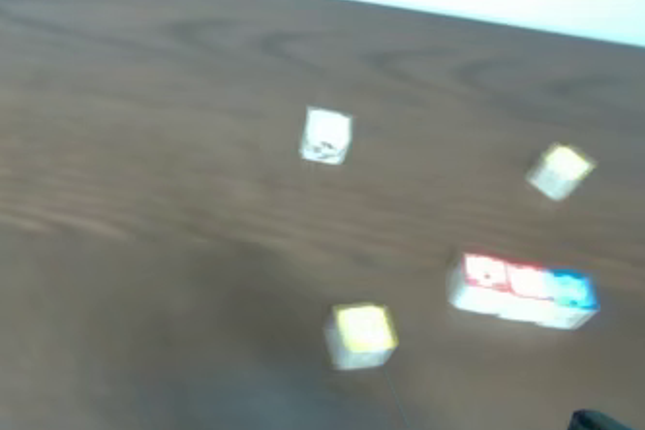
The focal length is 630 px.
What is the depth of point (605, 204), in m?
0.555
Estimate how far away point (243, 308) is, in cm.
43.8
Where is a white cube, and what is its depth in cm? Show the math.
Position in the image: (562, 167)
Edge pixels: (540, 191), (576, 151)
Apparent span = √((576 − 540)² + (191 − 151)²) = 54 px
True span ≈ 4.5 cm
Depth = focal length × true span ÷ apparent span = 630 × 4.5 ÷ 54 = 52.5 cm
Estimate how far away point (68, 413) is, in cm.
37.8
